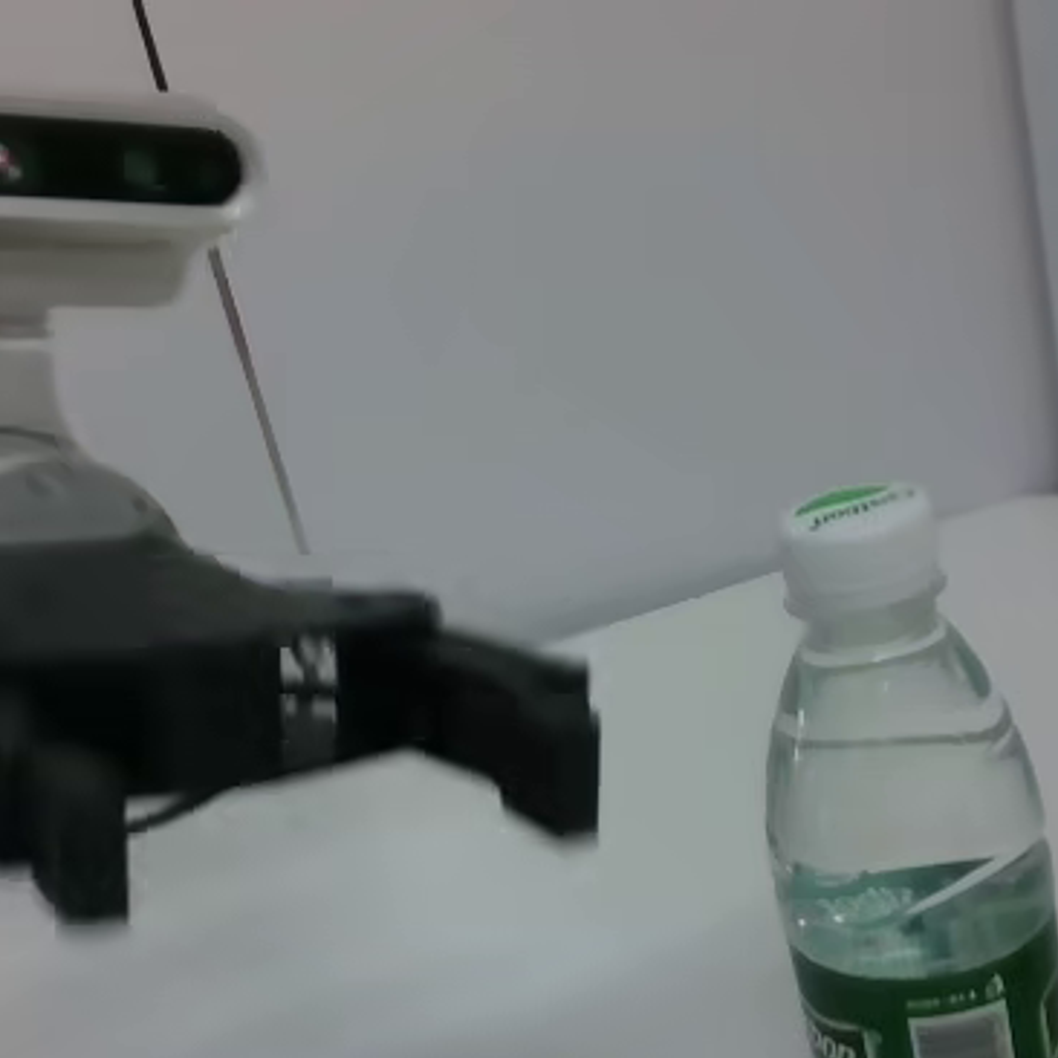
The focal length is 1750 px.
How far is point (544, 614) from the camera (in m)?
0.822
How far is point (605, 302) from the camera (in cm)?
77.0
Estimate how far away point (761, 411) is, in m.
0.806
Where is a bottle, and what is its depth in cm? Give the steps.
Position in the image: (906, 810)
Opposite edges: (777, 898), (1049, 855)
Span in pixels = √((1049 - 777)² + (898 - 855)²) = 275 px
Real span ≈ 5.8 cm
Distance = focal length · real span / span in pixels = 1750 · 5.8 / 275 = 36.9 cm
